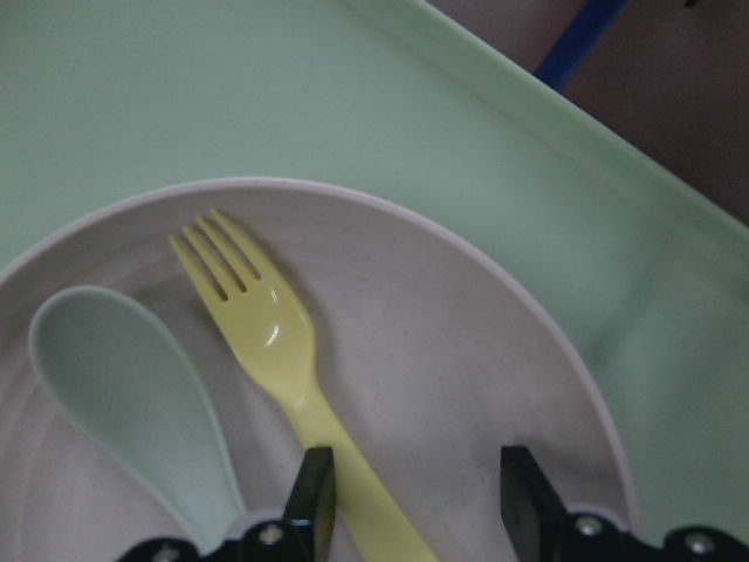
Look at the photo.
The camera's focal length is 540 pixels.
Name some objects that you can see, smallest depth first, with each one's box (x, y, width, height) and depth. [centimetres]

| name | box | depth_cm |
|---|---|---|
| yellow plastic fork | [170, 210, 267, 352] | 15.3 |
| light green spoon | [29, 287, 217, 266] | 15.7 |
| beige plate | [0, 178, 635, 384] | 15.9 |
| green tray | [0, 0, 749, 541] | 17.2 |
| blue strip | [535, 0, 91, 90] | 17.4 |

